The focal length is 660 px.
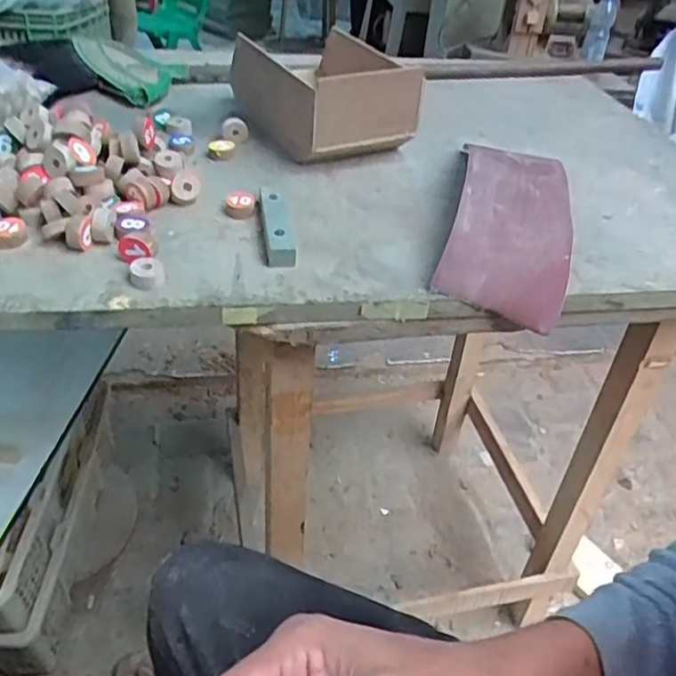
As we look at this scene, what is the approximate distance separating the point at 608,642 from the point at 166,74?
2.362 feet

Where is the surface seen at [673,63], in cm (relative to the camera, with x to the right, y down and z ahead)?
(84.9, -69.4, 166.0)

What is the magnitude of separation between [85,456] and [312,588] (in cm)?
66.9

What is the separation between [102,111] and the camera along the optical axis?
735mm

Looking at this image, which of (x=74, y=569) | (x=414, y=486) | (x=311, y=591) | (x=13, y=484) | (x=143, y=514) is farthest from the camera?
(x=414, y=486)

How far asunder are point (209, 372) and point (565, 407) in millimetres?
813

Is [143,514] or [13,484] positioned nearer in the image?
[13,484]

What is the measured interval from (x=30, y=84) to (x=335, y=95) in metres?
0.325

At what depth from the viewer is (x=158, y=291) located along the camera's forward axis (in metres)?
0.467

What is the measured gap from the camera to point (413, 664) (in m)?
0.239

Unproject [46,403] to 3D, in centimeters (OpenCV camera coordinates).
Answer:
(-41.9, 9.4, 94.3)

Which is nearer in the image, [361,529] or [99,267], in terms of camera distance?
[99,267]

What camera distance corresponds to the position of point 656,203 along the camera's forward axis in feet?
2.077

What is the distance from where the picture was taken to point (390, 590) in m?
1.130

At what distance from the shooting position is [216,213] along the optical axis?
1.820ft

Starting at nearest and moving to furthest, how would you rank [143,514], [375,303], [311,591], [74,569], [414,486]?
1. [375,303]
2. [311,591]
3. [74,569]
4. [143,514]
5. [414,486]

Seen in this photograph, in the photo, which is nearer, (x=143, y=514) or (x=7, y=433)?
(x=7, y=433)

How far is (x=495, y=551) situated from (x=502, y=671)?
3.319 ft

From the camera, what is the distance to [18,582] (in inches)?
33.52

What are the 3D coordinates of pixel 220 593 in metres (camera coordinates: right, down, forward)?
(-0.094, 0.204, 0.524)

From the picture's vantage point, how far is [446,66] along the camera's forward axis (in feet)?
2.906

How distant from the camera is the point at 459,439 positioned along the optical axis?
1.428m

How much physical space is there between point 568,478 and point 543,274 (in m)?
0.467
